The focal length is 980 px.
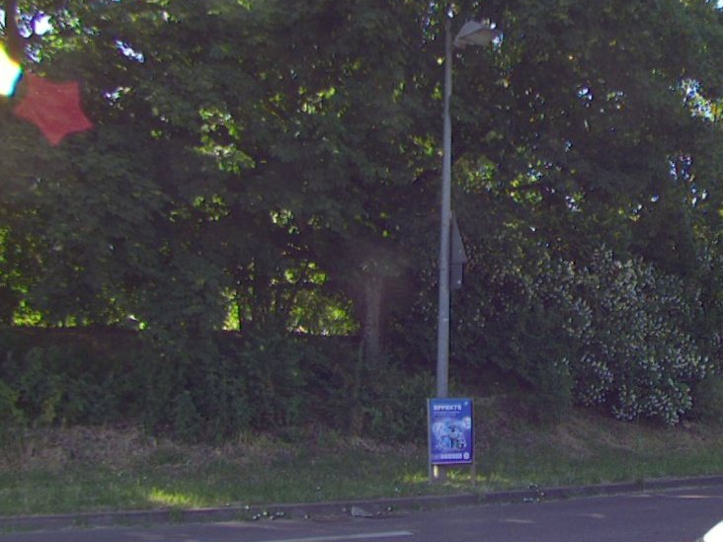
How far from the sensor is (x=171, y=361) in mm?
15399

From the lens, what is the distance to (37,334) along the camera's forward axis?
16.5m

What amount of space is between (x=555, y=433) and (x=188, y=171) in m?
8.33

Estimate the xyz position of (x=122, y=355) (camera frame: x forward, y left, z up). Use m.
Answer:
(15.90, 3.72, -1.31)

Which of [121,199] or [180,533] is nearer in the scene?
[180,533]

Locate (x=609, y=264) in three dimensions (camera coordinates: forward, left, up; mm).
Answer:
(22944, -5910, 170)

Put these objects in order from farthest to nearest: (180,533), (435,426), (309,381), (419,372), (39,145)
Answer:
(419,372) > (309,381) > (435,426) > (39,145) > (180,533)

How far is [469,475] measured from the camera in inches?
529

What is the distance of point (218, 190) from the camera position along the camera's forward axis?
14077 mm

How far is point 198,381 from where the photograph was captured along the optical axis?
50.1 feet

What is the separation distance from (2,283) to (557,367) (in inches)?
396

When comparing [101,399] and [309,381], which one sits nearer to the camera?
[101,399]

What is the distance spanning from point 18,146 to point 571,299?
11748 mm

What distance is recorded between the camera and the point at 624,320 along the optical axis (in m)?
20.1

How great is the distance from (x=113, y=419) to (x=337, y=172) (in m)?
4.78

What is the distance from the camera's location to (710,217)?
25.2m

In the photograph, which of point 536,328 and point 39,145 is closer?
point 39,145

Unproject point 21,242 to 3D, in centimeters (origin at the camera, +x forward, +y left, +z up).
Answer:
(1700, 555, 40)

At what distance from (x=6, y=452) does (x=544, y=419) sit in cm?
944

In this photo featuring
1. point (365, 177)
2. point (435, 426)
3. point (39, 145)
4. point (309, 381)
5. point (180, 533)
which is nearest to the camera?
point (180, 533)

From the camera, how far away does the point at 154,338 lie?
48.1 ft

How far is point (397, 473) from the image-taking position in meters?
14.0

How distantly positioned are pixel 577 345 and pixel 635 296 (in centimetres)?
205
